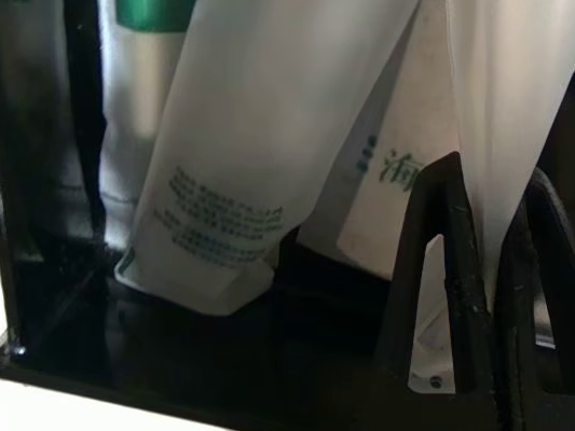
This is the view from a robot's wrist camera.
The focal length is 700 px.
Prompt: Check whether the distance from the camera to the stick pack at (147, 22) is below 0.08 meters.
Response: no

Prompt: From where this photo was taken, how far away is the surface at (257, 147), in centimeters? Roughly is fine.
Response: about 14 centimeters

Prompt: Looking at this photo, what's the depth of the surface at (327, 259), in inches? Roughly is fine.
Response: about 7 inches

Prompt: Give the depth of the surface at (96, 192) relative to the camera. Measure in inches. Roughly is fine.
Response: about 7 inches

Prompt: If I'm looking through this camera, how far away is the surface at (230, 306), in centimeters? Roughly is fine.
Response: about 17 centimeters

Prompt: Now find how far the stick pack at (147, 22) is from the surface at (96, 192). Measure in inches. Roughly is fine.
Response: about 2 inches

